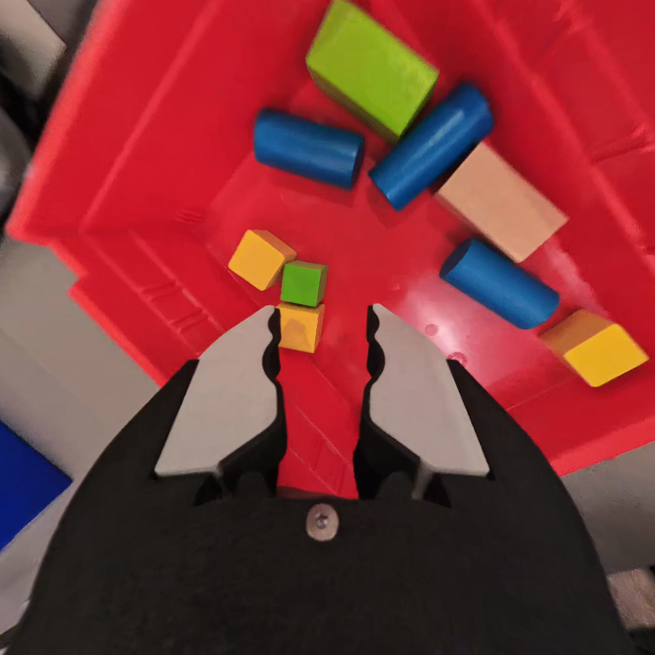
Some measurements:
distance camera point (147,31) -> Around 9.8 cm.
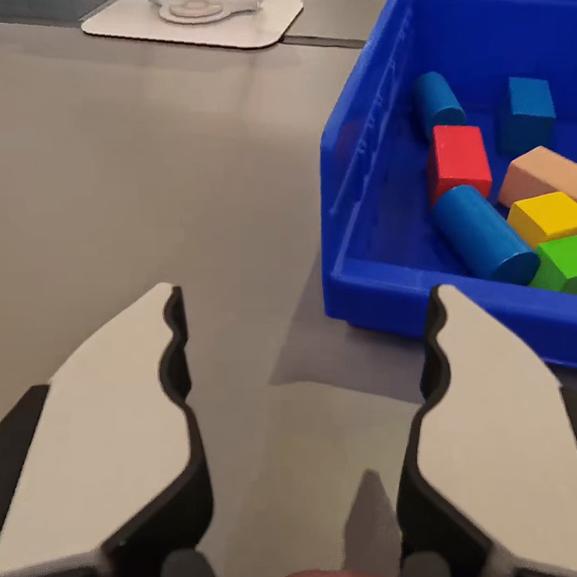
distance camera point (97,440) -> Around 7.7 cm.
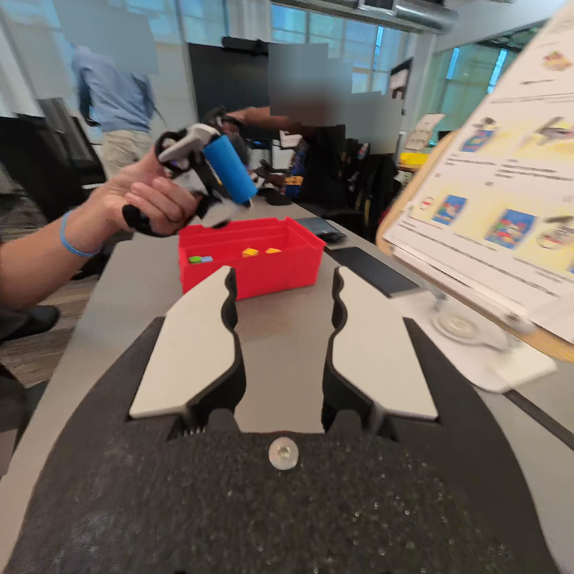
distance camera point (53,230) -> Around 34.2 cm.
